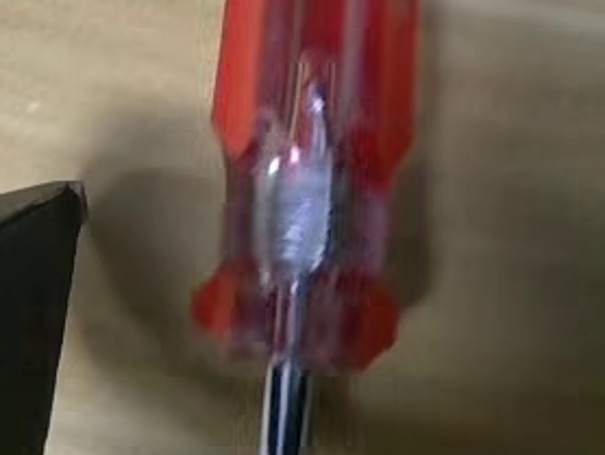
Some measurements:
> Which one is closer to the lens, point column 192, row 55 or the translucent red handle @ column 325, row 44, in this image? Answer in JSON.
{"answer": "translucent red handle @ column 325, row 44"}
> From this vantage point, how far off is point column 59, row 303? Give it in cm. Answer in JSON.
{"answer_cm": 9.2}
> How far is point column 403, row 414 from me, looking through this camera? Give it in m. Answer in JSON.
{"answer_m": 0.105}
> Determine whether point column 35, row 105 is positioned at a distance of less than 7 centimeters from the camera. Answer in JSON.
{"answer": false}
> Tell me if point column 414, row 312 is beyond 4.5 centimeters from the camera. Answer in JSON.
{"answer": true}
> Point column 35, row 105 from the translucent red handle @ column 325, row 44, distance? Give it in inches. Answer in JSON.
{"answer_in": 1.8}
